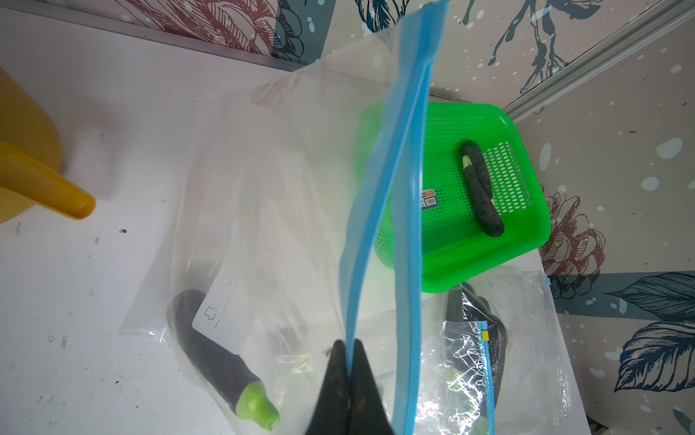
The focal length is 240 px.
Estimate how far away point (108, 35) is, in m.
0.326
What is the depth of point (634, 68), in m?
0.486
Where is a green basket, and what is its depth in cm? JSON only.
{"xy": [452, 269], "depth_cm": 36.1}
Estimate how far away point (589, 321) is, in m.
0.550
